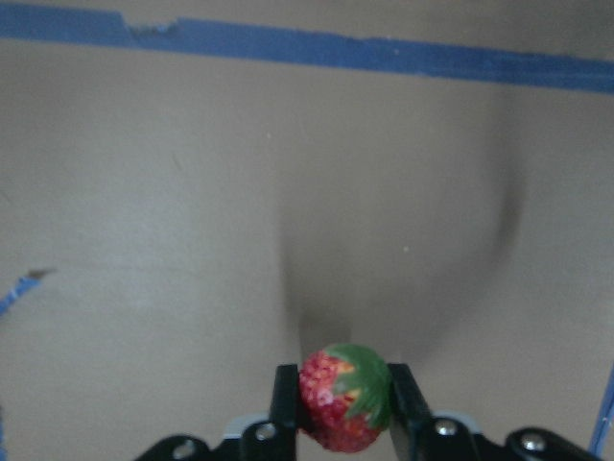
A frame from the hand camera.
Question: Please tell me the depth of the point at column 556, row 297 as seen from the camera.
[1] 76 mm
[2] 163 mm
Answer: 2

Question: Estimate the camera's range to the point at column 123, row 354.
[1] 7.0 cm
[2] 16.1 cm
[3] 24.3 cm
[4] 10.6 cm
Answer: 2

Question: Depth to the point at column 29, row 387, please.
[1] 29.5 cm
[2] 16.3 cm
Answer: 2

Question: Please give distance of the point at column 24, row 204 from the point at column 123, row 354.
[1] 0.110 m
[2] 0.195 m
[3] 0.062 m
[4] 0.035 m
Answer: 3

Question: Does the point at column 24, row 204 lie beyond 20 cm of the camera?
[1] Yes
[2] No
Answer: 2

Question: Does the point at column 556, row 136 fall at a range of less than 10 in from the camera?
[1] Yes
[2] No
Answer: 1

